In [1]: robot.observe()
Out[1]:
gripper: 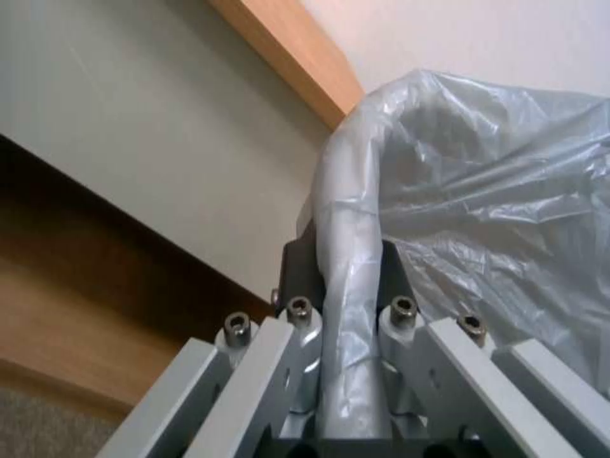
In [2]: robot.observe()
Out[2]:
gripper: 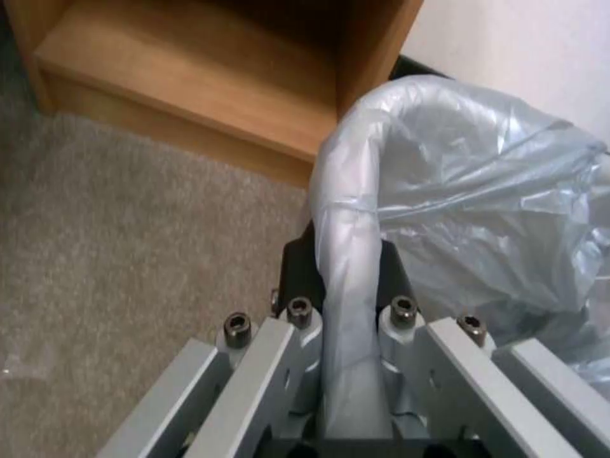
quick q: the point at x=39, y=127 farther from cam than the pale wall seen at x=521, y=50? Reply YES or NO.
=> NO
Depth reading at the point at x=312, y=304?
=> 10.5 cm, roughly.
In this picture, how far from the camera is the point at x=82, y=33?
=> Estimated at 37.7 cm.
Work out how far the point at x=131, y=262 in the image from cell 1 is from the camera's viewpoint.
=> The camera is 48.4 cm from the point at x=131, y=262 in the image from cell 1.
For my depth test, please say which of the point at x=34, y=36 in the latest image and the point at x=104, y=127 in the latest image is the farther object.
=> It would be the point at x=104, y=127 in the latest image.
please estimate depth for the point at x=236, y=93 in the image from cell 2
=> Depth: 42.3 cm.
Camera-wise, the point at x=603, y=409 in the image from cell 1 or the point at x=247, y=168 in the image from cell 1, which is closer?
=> It looks like the point at x=603, y=409 in the image from cell 1 is nearer.
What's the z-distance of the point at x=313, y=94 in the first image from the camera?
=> Depth: 19.4 cm.
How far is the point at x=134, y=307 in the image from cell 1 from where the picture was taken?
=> Depth: 45.1 cm.
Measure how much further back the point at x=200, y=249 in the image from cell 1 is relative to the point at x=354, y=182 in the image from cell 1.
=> 14.9 cm farther.
